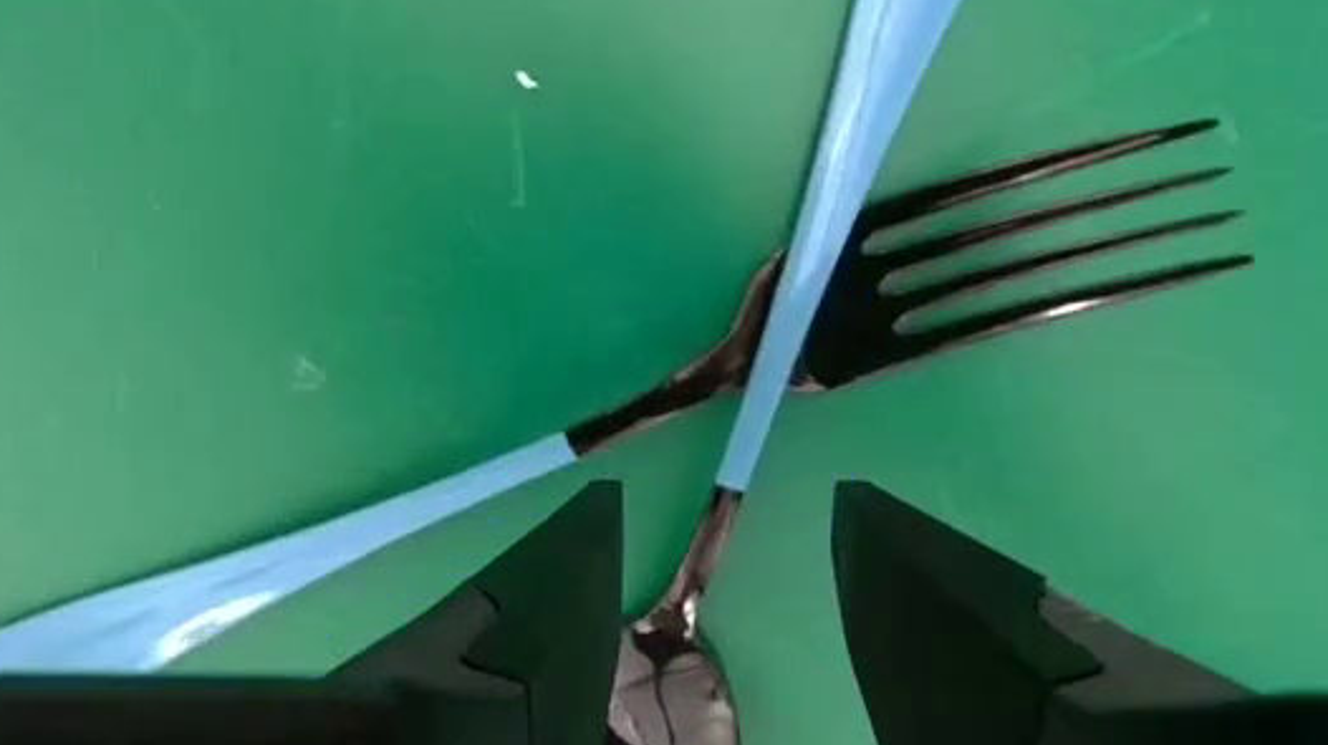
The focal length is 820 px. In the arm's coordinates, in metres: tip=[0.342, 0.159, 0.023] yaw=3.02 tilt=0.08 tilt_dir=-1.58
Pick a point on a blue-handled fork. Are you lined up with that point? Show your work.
Blue-handled fork: at (857, 327)
Going straight down, the gripper lands at: (721, 437)
Offset right in the picture ≈ 0.021 m
Offset up in the picture ≈ 0.019 m
Picture right, in the arm's axes = (cos(yaw), sin(yaw)) = (cos(3.02), sin(3.02)) = (-0.993, 0.121)
Picture up, in the arm's axes = (-sin(yaw), cos(yaw)) = (-0.121, -0.993)
Move = offset right × picture right + offset up × picture up = 0.021 × (-0.993, 0.121) + 0.019 × (-0.121, -0.993) = (-0.023, -0.016) m
Target = tip + move = (0.342, 0.159) + (-0.023, -0.016) = (0.319, 0.143) m
Distance to move = √((-0.023)² + (-0.016)²) = 0.028 m
Lined up (within 0.02 m)? 0.028 ≥ 0.02, so no
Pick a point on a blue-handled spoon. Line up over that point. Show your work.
Blue-handled spoon: at (854, 160)
Going straight down, the gripper lands at: (721, 437)
Offset right in the picture ≈ 0.019 m
Offset up in the picture ≈ 0.045 m
Picture right, in the arm's axes = (cos(yaw), sin(yaw)) = (cos(3.02), sin(3.02)) = (-0.993, 0.121)
Picture up, in the arm's axes = (-sin(yaw), cos(yaw)) = (-0.121, -0.993)
Move = offset right × picture right + offset up × picture up = 0.019 × (-0.993, 0.121) + 0.045 × (-0.121, -0.993) = (-0.024, -0.042) m
Target = tip + move = (0.342, 0.159) + (-0.024, -0.042) = (0.318, 0.117) m
Distance to move = √((-0.024)² + (-0.042)²) = 0.048 m
Lined up before the move (within 0.02 m)? 0.048 ≥ 0.02, so no
